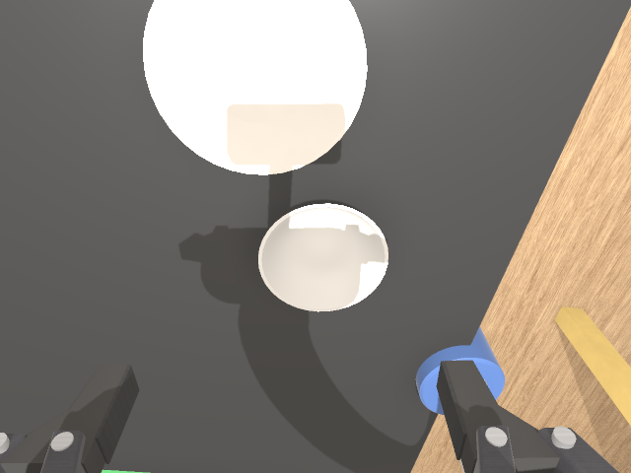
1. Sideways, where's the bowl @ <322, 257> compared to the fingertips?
Right: 1.4 cm.
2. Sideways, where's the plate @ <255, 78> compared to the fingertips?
Left: 3.4 cm.
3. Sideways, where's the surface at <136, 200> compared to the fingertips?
Left: 13.8 cm.
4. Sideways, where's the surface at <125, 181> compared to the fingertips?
Left: 14.3 cm.
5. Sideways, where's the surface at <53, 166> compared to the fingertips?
Left: 19.5 cm.
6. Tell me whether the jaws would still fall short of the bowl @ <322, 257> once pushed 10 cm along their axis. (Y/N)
Y.
